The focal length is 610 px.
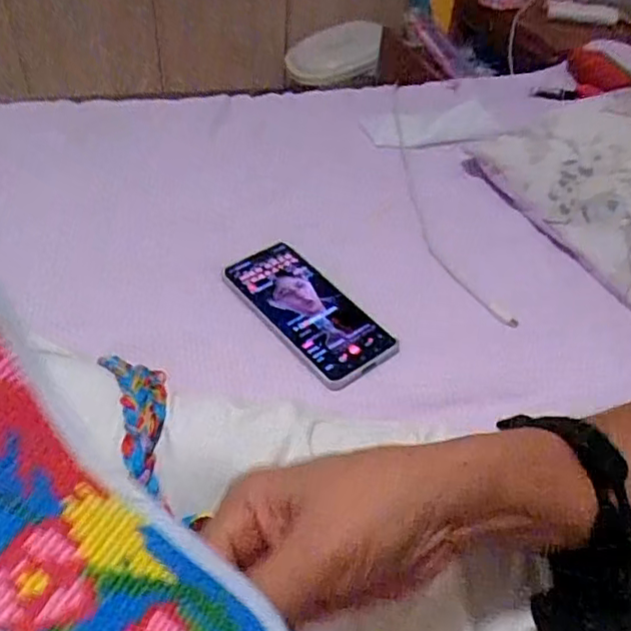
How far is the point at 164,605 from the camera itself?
0.595 feet

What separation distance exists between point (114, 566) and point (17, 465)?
40mm

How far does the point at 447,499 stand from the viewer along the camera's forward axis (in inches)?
9.11

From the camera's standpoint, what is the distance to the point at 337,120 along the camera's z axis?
77.9cm

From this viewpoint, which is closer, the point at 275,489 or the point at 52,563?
the point at 52,563

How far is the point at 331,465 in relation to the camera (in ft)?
0.797

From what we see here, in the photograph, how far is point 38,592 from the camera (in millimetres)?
161

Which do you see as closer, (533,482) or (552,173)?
(533,482)

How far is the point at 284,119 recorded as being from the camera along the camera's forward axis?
79.0 cm

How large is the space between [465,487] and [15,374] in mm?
165

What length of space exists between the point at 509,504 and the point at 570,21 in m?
1.637

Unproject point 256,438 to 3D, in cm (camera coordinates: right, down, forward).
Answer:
(-3.4, 7.1, 35.6)

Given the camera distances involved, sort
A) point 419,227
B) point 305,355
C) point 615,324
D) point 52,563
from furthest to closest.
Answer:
point 419,227
point 615,324
point 305,355
point 52,563

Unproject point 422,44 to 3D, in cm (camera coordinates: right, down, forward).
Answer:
(24.8, -63.1, 142.5)

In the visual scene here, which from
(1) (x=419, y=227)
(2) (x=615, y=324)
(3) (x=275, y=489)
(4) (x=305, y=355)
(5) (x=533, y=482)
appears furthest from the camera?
(1) (x=419, y=227)

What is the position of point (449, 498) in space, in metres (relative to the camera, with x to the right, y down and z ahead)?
(0.051, 0.069, 0.232)

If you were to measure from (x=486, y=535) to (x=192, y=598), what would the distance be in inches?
4.94

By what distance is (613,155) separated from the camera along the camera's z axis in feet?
2.154

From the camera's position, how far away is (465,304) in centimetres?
58.5

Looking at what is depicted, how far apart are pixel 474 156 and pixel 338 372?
374 millimetres

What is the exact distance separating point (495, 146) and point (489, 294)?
24.9cm

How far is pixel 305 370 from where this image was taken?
19.62 inches
